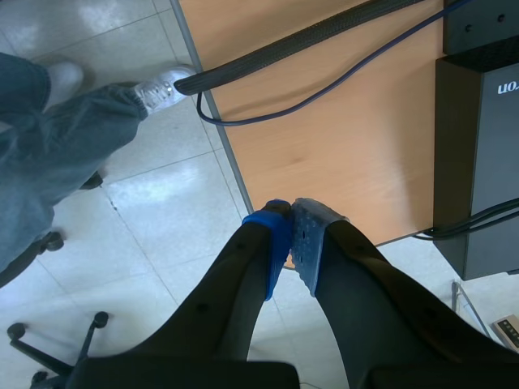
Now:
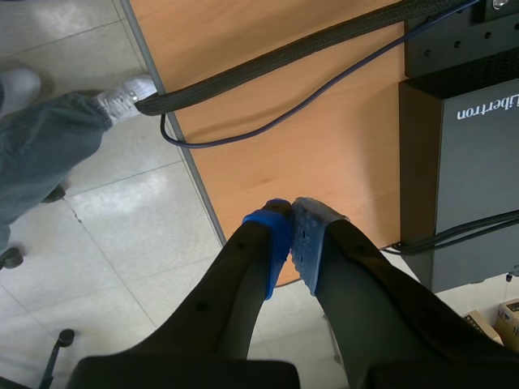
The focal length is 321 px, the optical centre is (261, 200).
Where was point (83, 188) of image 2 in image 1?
[120, 176]
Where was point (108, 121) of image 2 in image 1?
[143, 111]
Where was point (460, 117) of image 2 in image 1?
[501, 92]
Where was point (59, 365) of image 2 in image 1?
[94, 345]
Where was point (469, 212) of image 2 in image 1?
[508, 194]
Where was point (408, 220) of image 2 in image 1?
[441, 204]
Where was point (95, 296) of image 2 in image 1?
[127, 281]
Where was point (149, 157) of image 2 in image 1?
[181, 147]
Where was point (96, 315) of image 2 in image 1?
[128, 300]
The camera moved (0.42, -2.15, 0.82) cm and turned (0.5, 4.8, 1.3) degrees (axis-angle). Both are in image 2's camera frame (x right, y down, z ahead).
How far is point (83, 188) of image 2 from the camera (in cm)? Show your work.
Match in image 1: (120, 176)
Lens distortion: small
With the camera's turn undone = (120, 176) rotated by (-0.5, -4.8, -1.3) degrees = (86, 182)
Parallax in y = 182 - 188 = -6 px, too small to triangulate
Depth by eye: about 112.1 cm
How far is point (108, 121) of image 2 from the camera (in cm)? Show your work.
Match in image 1: (143, 111)
Lens distortion: small
With the camera's turn undone = (143, 111) rotated by (-0.5, -4.8, -1.3) degrees = (110, 114)
Parallax in y = 114 - 121 = -7 px, too small to triangulate
Depth by eye: about 91.1 cm
